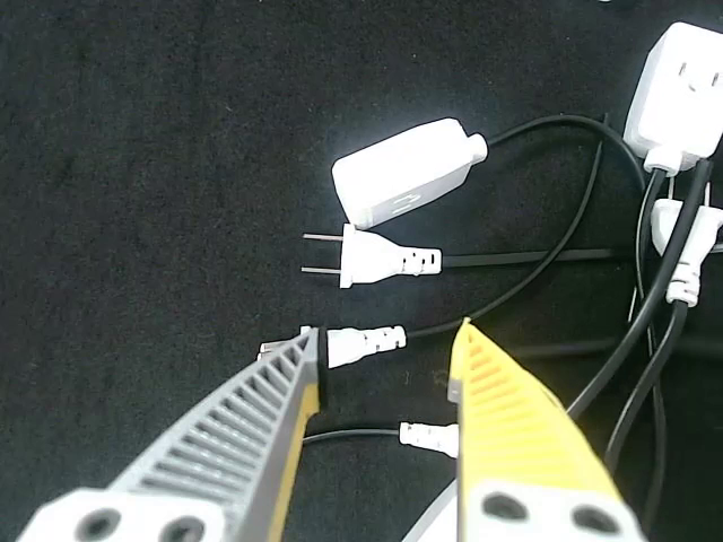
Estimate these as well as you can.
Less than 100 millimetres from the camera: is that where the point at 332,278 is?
No.
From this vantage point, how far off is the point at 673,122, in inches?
~7.3 inches.
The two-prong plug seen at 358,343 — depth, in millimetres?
~183 millimetres.
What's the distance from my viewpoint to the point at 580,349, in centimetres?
~19.2 centimetres.
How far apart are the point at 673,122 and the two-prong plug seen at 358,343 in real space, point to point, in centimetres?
~13.9 centimetres.
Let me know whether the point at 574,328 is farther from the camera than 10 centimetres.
Yes.
